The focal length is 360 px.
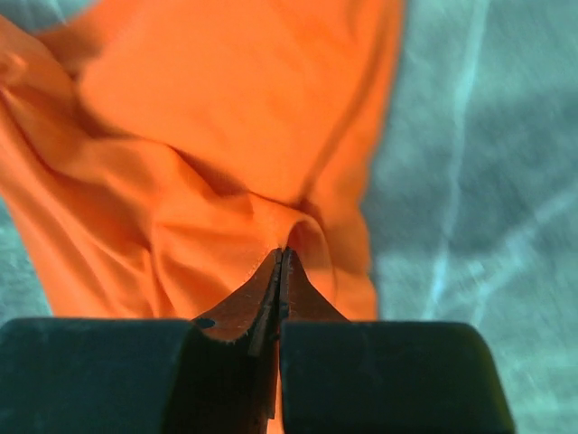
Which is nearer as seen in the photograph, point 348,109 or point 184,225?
point 348,109

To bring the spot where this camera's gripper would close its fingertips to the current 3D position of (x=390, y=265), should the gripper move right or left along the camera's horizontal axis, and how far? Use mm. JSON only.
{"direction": "right", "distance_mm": 48}

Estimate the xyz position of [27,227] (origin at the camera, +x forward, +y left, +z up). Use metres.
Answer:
(0.203, 0.155, -0.007)

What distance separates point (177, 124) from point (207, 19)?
44 millimetres

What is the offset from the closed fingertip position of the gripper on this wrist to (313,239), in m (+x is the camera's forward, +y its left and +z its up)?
(0.004, -0.013, 0.008)

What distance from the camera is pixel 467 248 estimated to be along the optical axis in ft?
0.488

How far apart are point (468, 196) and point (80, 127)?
0.171m

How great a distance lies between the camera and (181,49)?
0.140m

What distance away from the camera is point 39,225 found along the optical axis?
0.197 metres

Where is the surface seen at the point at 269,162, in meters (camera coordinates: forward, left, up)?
(0.148, 0.011, 0.022)

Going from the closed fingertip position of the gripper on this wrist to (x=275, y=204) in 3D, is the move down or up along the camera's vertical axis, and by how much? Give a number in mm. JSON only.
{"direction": "up", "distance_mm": 23}

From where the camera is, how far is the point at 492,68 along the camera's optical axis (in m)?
0.123

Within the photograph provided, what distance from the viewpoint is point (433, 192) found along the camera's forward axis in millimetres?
144

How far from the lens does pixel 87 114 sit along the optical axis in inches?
6.19

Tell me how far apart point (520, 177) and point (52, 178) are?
0.194 metres

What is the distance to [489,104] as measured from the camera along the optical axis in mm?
128

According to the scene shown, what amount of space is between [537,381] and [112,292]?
21.4cm

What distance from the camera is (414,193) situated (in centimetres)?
14.7

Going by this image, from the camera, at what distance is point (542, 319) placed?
5.91 inches

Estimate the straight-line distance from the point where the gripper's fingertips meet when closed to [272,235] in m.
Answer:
0.013

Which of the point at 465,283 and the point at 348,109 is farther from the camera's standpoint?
the point at 465,283

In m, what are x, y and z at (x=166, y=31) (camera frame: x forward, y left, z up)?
(0.139, 0.051, 0.073)

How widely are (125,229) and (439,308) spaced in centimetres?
15.5

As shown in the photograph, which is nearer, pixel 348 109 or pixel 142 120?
pixel 348 109

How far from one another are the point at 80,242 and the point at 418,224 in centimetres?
16.1
